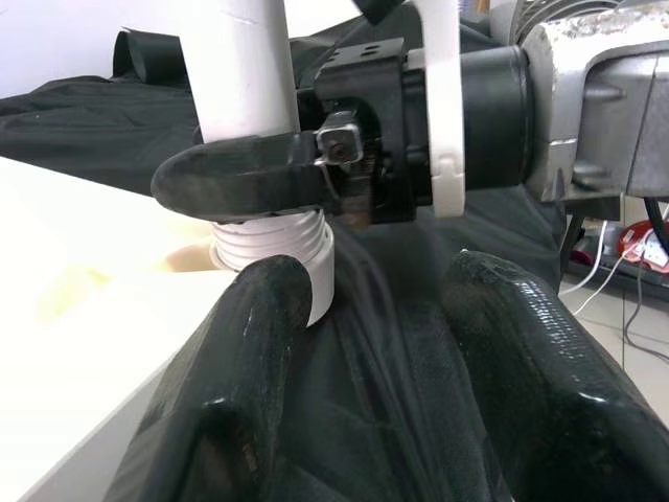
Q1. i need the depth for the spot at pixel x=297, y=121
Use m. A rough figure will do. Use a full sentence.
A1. The depth of the spot at pixel x=297, y=121 is 0.15 meters.

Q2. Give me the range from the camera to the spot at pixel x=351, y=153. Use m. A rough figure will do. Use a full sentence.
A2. From where the picture was taken, the spot at pixel x=351, y=153 is about 0.12 meters away.

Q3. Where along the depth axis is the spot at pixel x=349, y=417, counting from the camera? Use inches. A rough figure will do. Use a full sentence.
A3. From where the picture was taken, the spot at pixel x=349, y=417 is about 6 inches away.

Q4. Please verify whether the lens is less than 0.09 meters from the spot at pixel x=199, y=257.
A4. no

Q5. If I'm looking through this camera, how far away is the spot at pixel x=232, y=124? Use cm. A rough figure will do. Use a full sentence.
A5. The spot at pixel x=232, y=124 sits 14 centimeters from the camera.

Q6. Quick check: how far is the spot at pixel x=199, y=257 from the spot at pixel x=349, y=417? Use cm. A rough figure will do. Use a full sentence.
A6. In the real scene, the spot at pixel x=199, y=257 and the spot at pixel x=349, y=417 are separated by 9 centimeters, point to point.

